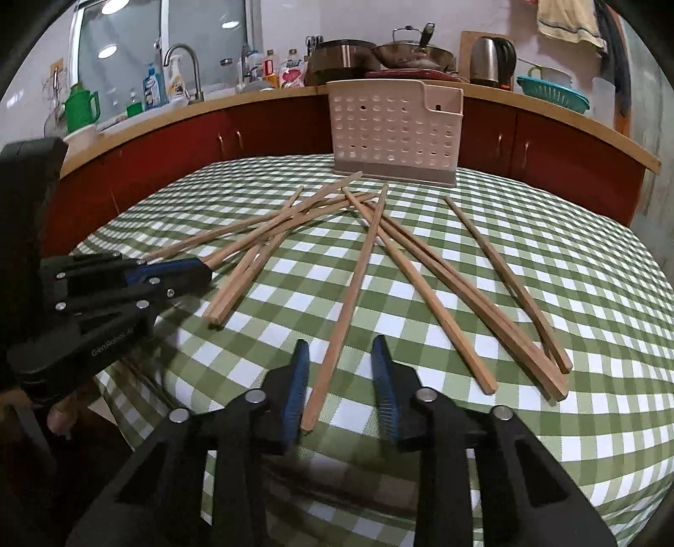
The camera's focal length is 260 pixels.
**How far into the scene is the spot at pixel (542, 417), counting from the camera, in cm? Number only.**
8.5

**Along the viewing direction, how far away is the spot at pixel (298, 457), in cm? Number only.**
8.8

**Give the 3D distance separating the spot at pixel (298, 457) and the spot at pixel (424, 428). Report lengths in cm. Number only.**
5.6

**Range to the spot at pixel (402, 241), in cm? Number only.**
19.9

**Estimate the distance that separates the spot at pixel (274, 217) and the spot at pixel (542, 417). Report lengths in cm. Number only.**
26.9

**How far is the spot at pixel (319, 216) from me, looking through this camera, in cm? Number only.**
24.9

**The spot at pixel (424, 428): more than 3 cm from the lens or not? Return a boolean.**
true

